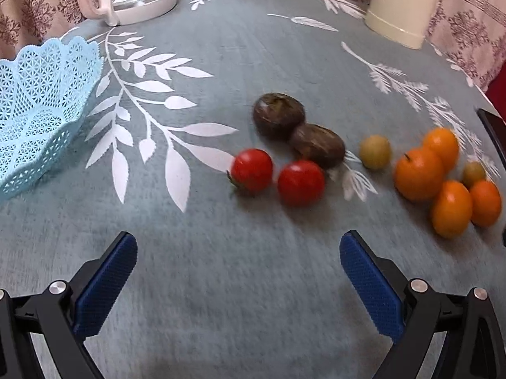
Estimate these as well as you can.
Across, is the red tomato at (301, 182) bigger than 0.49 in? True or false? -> True.
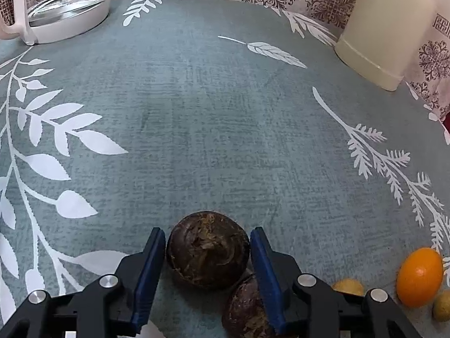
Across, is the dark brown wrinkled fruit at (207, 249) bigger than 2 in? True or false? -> False.
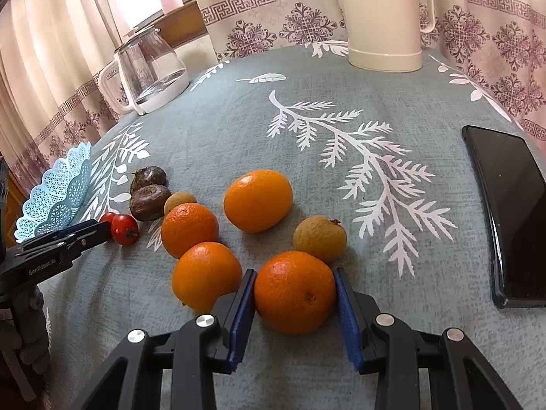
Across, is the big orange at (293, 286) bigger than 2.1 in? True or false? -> False.
